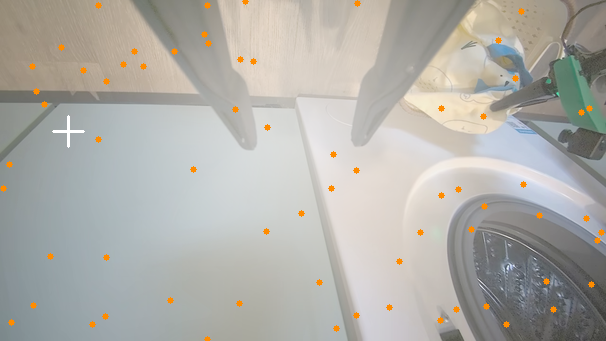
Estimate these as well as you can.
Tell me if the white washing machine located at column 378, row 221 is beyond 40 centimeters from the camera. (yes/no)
no
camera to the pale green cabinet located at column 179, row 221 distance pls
about 25.3 centimeters
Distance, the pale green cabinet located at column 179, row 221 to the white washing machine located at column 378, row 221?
about 23.3 centimeters
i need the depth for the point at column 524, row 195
about 39.8 centimeters
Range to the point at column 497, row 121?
about 36.5 centimeters
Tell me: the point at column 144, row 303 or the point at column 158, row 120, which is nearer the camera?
the point at column 144, row 303
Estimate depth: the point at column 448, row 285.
about 26.2 centimeters
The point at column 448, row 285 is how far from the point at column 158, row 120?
about 47.6 centimeters
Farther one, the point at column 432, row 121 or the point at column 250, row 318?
the point at column 432, row 121
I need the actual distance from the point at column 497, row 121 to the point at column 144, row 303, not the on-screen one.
about 52.2 centimeters
